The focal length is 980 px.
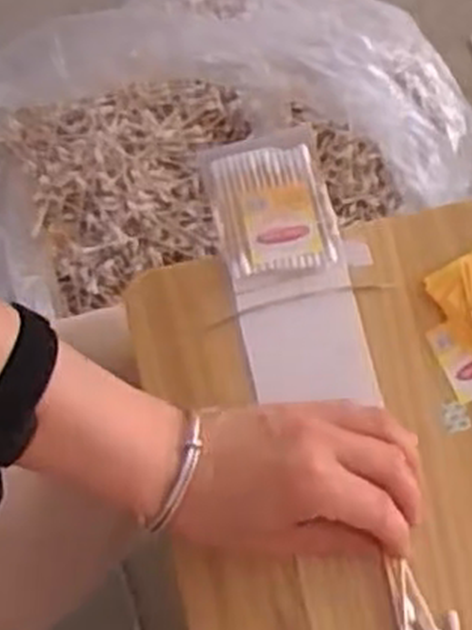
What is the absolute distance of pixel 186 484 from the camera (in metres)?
0.437

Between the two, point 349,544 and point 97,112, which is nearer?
point 349,544

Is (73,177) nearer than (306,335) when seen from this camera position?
No

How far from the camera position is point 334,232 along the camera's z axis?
513mm

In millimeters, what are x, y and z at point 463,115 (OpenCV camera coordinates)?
(220, -193, 932)

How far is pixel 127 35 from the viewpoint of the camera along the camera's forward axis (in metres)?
0.902

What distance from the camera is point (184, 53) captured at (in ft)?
2.906

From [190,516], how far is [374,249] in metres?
0.173

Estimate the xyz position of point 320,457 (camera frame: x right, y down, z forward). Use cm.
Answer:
(3.7, 6.1, 42.5)

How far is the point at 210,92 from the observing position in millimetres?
899

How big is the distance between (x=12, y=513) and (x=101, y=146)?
49.4 centimetres

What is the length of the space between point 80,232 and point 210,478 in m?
0.526

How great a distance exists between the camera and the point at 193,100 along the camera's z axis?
2.970 ft

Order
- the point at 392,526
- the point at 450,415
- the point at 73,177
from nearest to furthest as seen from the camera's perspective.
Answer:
the point at 392,526
the point at 450,415
the point at 73,177

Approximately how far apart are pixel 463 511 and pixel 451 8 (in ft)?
2.551

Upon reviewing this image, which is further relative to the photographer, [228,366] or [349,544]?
[228,366]

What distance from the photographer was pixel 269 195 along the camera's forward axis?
52.1cm

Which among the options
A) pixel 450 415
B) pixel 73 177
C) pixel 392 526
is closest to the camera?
pixel 392 526

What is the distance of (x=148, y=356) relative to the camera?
50.8cm

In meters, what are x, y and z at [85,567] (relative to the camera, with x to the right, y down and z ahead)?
(-0.083, 0.139, 0.550)

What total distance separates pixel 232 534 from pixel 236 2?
0.689 metres

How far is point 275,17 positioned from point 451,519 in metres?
0.624

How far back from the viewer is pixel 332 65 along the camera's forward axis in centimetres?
84.8
